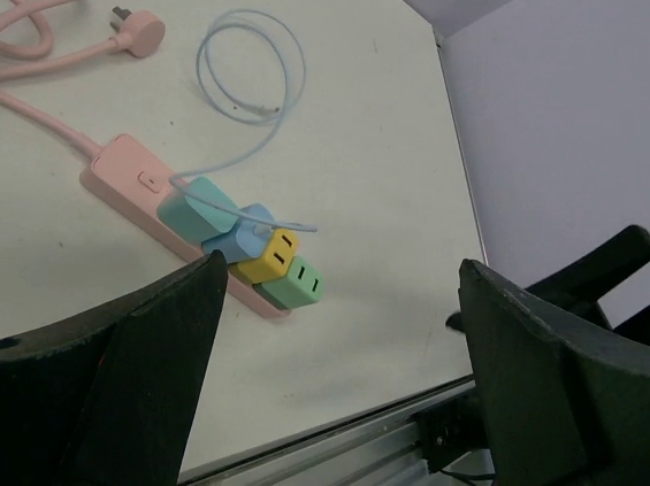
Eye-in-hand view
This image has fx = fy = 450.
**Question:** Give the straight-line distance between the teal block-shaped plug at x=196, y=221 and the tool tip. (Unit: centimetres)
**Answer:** Approximately 21.0 cm

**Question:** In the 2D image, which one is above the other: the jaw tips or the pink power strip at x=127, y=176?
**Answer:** The pink power strip at x=127, y=176

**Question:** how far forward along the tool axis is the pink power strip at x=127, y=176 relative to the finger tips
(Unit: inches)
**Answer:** Approximately 5.6 in

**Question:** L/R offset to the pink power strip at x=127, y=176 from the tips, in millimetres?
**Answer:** Left by 164 mm

